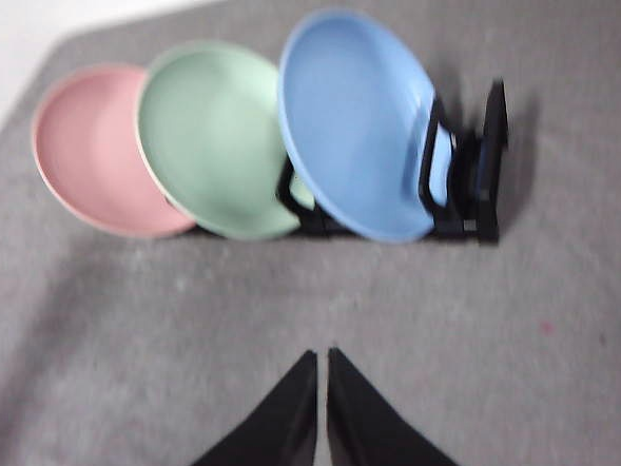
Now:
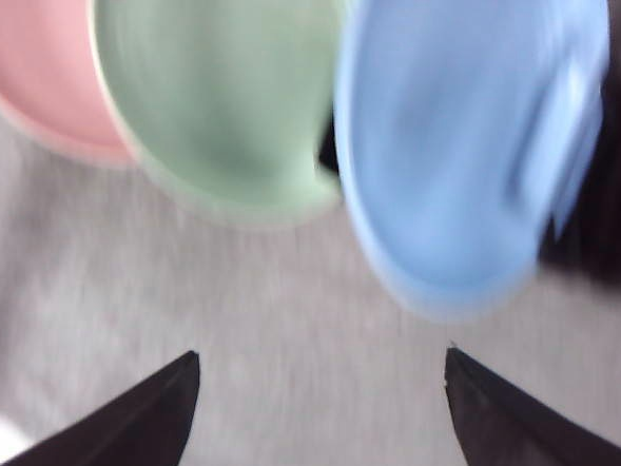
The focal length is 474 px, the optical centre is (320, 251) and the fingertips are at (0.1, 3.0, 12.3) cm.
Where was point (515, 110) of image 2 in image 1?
[398, 149]
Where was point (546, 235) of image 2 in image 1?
[438, 211]
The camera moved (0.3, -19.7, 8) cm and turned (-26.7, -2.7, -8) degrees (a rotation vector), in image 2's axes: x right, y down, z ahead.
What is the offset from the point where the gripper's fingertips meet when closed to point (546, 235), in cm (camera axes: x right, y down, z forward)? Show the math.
Same point in image 1: (438, 211)
Lens distortion: small
With the camera's turn undone = (438, 211) rotated by (26.7, 2.7, 8) degrees = (506, -18)
Parallax in y = -18 - 235 = -253 px
Pixels from centre = -18 - 251 = -269 px
Depth = (focal length * move down - pixels from centre * move ahead) / parallax = (474 * (-19.7) - (-269) * 8) / (-253) = (-9337.8 - (-2152)) / (-253) = -7185.8 / (-253) = 28.4 cm
Right of the camera ≈ 13.4 cm
Down from the camera ≈ -0.9 cm
Offset = (right, down, depth) - fingertips = (13.4, -0.9, 28.4) - (0.1, 3.0, 12.3) = (13.3, -3.9, 16.1) cm
Between the fingers? no
